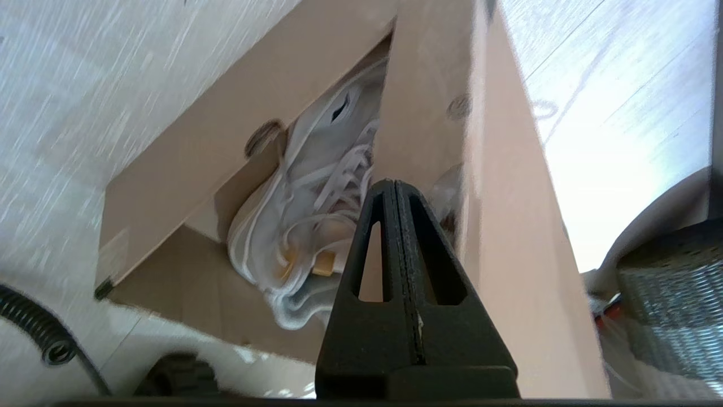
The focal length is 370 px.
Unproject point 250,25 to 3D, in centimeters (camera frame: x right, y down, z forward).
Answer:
(-7.6, -12.6, 25.2)

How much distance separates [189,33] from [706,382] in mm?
1221

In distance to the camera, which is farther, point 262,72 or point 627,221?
point 627,221

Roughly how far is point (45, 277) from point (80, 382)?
0.191 metres

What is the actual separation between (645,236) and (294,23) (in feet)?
3.228

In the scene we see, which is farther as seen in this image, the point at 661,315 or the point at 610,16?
the point at 661,315

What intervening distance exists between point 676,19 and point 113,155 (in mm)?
610

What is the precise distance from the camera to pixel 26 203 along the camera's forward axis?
10.50 inches

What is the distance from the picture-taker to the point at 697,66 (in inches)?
20.06

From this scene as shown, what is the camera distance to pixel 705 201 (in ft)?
2.588

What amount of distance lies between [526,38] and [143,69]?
0.340 meters

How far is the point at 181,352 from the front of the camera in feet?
1.437

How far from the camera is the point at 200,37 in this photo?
244 millimetres

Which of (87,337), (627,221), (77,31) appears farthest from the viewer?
(627,221)

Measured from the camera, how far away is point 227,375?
513mm

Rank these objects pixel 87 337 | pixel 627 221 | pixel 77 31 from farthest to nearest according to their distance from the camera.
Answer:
pixel 627 221 > pixel 87 337 > pixel 77 31

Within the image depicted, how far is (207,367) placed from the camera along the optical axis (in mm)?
441

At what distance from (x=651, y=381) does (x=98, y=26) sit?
136.6 cm

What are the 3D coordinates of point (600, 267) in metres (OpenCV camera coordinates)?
(0.599, 0.148, 0.913)

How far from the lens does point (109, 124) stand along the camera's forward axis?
0.255 m

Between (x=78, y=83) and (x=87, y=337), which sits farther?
(x=87, y=337)

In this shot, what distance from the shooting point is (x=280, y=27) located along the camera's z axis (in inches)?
9.95

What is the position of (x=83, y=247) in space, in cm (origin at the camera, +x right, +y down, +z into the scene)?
(-23.3, 3.3, 30.6)
